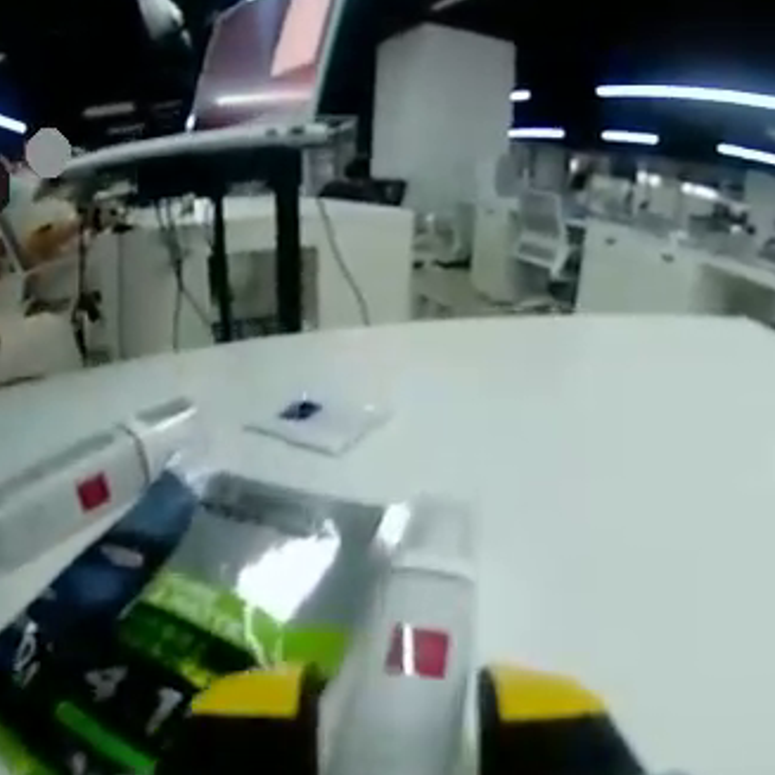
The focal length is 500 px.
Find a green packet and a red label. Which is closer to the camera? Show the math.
Green packet: pixel (228, 574), depth ≈ 17.3 cm
Red label: pixel (418, 650), depth ≈ 12.5 cm
Comparison: 12.5 < 17.3
Closer: red label
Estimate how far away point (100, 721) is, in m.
0.115
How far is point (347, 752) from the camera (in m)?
0.101
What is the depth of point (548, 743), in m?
0.077
